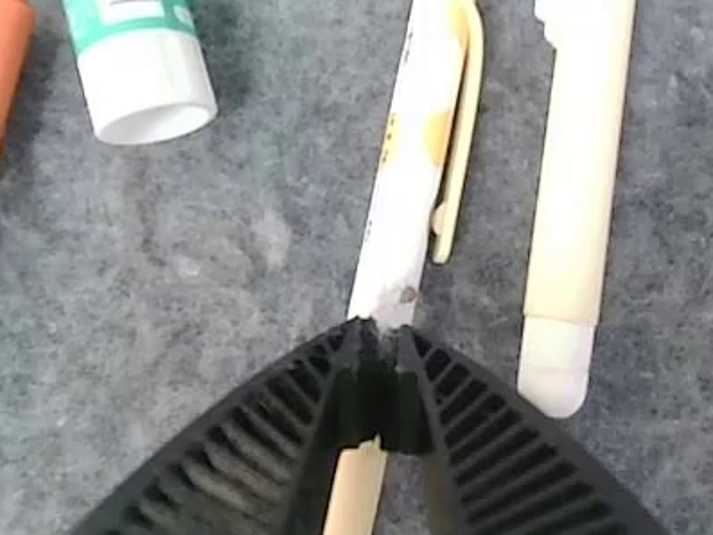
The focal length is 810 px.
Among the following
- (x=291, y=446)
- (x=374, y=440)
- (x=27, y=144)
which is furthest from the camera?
(x=27, y=144)

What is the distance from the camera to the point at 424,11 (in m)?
0.135

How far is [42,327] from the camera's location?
148 mm

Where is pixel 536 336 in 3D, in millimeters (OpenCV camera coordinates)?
(29, 11, 131)

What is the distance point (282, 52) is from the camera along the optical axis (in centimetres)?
14.6

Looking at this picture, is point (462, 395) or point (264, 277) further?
point (264, 277)

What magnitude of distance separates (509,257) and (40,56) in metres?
0.091

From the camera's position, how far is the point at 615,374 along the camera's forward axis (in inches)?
5.34

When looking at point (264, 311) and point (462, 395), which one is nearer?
point (462, 395)

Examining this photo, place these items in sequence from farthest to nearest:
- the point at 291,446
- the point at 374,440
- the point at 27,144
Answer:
the point at 27,144
the point at 374,440
the point at 291,446

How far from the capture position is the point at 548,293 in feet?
0.427

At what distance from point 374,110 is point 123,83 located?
0.041 m

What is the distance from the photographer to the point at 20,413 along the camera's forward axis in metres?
0.147

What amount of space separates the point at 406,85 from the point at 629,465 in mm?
74

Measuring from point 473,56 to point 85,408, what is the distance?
0.293 ft

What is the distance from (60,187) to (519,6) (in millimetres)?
88

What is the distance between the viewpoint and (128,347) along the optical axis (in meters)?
0.146

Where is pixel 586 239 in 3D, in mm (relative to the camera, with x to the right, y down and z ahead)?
(37, -4, 129)

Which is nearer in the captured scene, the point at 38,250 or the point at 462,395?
the point at 462,395

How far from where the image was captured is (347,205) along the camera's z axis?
0.468ft

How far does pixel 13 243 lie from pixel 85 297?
0.053ft

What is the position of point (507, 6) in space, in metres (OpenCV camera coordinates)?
(0.027, -0.047, 0.141)

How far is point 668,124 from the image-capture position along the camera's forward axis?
0.449 ft
